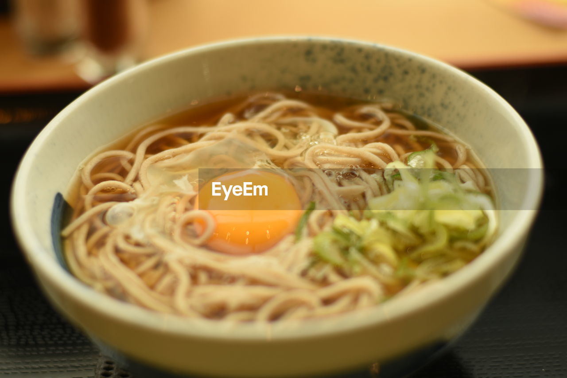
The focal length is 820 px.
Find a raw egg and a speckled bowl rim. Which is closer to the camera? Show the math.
Raw egg: at (249, 210), depth ≈ 34.3 cm
Speckled bowl rim: at (277, 329), depth ≈ 24.4 cm
Compare the depths: 24.4 < 34.3
Closer to the camera: speckled bowl rim
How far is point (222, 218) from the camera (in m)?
0.338
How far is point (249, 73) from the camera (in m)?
0.389
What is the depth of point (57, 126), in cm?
32.2
